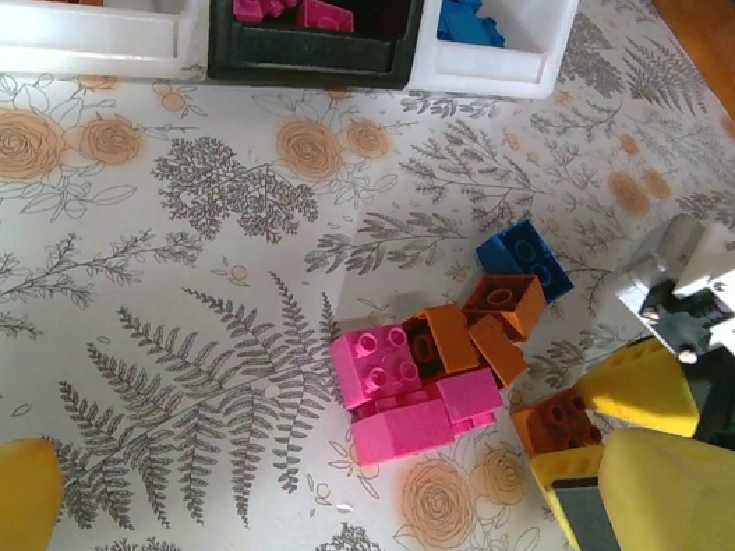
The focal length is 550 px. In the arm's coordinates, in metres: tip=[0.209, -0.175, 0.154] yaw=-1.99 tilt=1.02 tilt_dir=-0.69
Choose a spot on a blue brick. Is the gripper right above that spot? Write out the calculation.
Blue brick: pixel (513, 251)
Where the gripper would land: (186, 519)
Error right in the image ≈ 0.164 m
Error up in the image ≈ 0.138 m
Image right, in the arm's axes = (cos(yaw), sin(yaw)) = (cos(-1.99), sin(-1.99)) = (-0.407, -0.913)
Image up, in the arm's axes = (-sin(yaw), cos(yaw)) = (0.913, -0.407)
Move = error right × image right + error up × image up = 0.164 × (-0.407, -0.913) + 0.138 × (0.913, -0.407) = (0.059, -0.206) m
Target = tip + move = (0.209, -0.175) + (0.059, -0.206) = (0.268, -0.381) m
Length of the move = √(0.059² + (-0.206)²) = 0.214 m
Lined up (within 0.02 m)? 0.214 ≥ 0.02, so no
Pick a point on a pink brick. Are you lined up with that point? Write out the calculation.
Pink brick: pixel (374, 366)
Where the gripper would land: (186, 519)
Error right in the image ≈ 0.074 m
Error up in the image ≈ 0.063 m
Image right, in the arm's axes = (cos(yaw), sin(yaw)) = (cos(-1.99), sin(-1.99)) = (-0.407, -0.913)
Image up, in the arm's axes = (-sin(yaw), cos(yaw)) = (0.913, -0.407)
Move = error right × image right + error up × image up = 0.074 × (-0.407, -0.913) + 0.063 × (0.913, -0.407) = (0.027, -0.093) m
Target = tip + move = (0.209, -0.175) + (0.027, -0.093) = (0.236, -0.268) m
Length of the move = √(0.027² + (-0.093)²) = 0.097 m
Lined up (within 0.02 m)? 0.097 ≥ 0.02, so no
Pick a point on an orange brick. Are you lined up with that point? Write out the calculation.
Orange brick: pixel (488, 335)
Where the gripper would land: (186, 519)
Error right in the image ≈ 0.128 m
Error up in the image ≈ 0.080 m
Image right, in the arm's axes = (cos(yaw), sin(yaw)) = (cos(-1.99), sin(-1.99)) = (-0.407, -0.913)
Image up, in the arm's axes = (-sin(yaw), cos(yaw)) = (0.913, -0.407)
Move = error right × image right + error up × image up = 0.128 × (-0.407, -0.913) + 0.080 × (0.913, -0.407) = (0.021, -0.149) m
Target = tip + move = (0.209, -0.175) + (0.021, -0.149) = (0.230, -0.324) m
Length of the move = √(0.021² + (-0.149)²) = 0.150 m
Lined up (within 0.02 m)? 0.150 ≥ 0.02, so no
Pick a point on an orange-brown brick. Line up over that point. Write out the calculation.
Orange-brown brick: pixel (557, 423)
Where the gripper would land: (186, 519)
Error right in the image ≈ 0.173 m
Error up in the image ≈ 0.044 m
Image right, in the arm's axes = (cos(yaw), sin(yaw)) = (cos(-1.99), sin(-1.99)) = (-0.407, -0.913)
Image up, in the arm's axes = (-sin(yaw), cos(yaw)) = (0.913, -0.407)
Move = error right × image right + error up × image up = 0.173 × (-0.407, -0.913) + 0.044 × (0.913, -0.407) = (-0.030, -0.176) m
Target = tip + move = (0.209, -0.175) + (-0.030, -0.176) = (0.179, -0.351) m
Length of the move = √((-0.030)² + (-0.176)²) = 0.179 m
Lined up already (within 0.02 m)? 0.179 ≥ 0.02, so no
